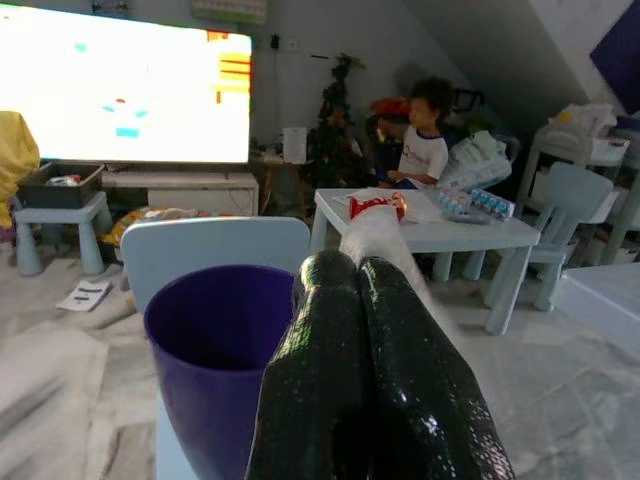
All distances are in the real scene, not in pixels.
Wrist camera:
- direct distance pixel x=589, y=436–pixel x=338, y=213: 100 centimeters
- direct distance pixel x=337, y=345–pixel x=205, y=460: 64 centimeters
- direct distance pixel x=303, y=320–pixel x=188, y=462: 75 centimeters
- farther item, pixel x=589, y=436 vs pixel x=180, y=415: Pixel x=589, y=436
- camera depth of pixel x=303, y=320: 7 centimeters
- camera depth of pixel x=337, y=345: 6 centimeters
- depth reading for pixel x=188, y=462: 69 centimeters
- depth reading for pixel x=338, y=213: 139 centimeters
